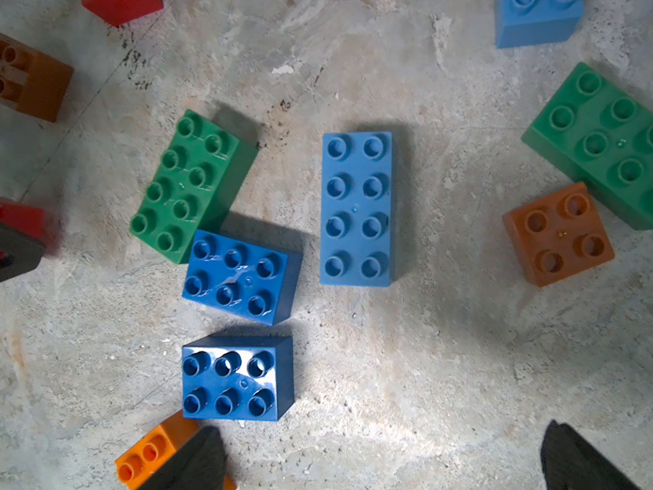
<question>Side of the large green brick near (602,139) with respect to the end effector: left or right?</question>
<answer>Right</answer>
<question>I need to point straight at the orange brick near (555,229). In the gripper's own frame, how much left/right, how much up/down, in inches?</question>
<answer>2.9 in to the right, 0.9 in up</answer>
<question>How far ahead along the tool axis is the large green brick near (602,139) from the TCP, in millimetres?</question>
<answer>85 mm</answer>
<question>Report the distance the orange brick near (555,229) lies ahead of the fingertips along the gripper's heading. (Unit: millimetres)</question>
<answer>75 mm</answer>
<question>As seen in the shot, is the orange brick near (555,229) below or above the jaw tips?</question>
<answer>Above</answer>
